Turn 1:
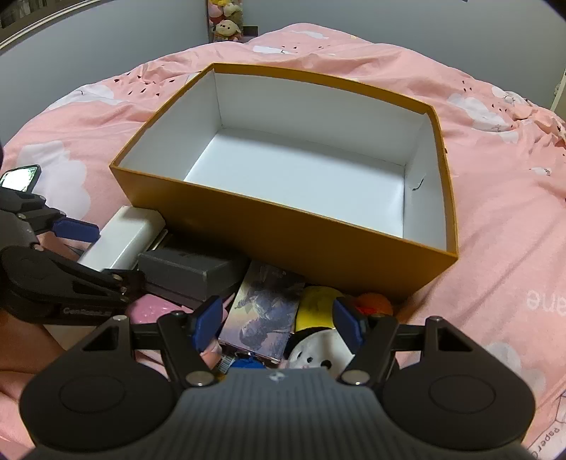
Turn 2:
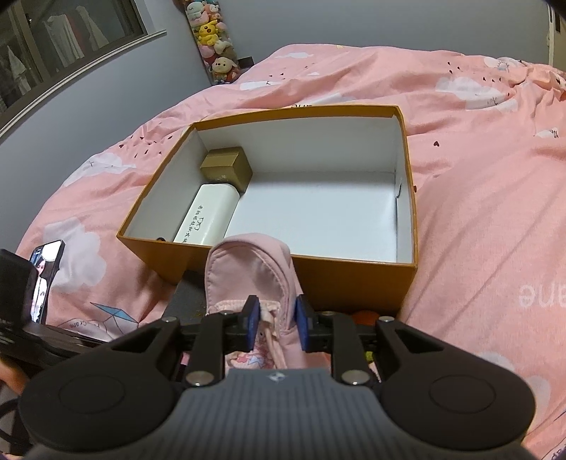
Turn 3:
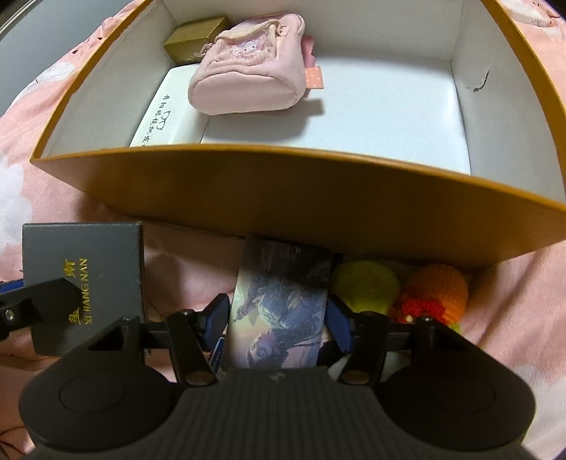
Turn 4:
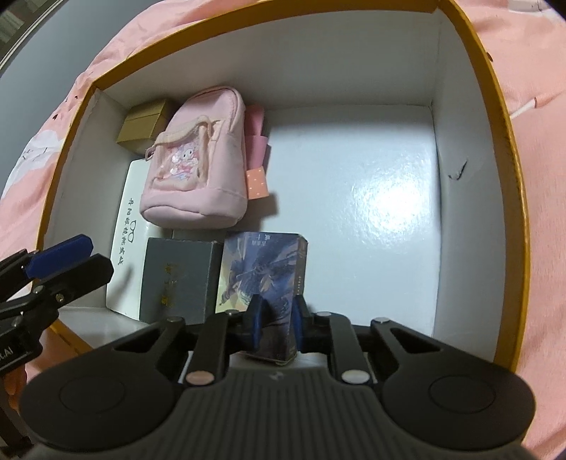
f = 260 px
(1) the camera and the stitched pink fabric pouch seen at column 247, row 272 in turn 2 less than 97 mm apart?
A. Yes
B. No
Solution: B
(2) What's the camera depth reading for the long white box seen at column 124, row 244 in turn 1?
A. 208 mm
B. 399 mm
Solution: A
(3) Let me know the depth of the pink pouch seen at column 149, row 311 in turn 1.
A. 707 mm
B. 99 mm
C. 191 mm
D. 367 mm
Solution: C
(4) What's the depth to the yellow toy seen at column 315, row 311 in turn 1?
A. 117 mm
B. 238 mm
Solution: B
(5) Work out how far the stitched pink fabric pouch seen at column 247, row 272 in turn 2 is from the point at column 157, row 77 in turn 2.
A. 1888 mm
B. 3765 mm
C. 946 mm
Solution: A
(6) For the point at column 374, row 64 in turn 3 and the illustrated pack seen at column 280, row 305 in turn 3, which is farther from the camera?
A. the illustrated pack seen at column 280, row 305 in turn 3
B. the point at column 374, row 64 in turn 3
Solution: B
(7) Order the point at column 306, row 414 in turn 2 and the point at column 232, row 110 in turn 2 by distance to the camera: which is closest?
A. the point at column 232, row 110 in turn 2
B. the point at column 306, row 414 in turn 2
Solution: B
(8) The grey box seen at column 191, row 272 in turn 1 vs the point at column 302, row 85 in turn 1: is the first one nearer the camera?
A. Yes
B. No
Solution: A
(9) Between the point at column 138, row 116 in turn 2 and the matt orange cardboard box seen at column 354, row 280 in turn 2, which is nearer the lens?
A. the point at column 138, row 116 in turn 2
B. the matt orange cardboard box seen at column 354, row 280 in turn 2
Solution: B
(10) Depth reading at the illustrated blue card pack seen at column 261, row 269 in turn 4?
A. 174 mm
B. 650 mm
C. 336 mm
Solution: A
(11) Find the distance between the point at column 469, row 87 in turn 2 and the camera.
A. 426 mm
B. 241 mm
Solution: A
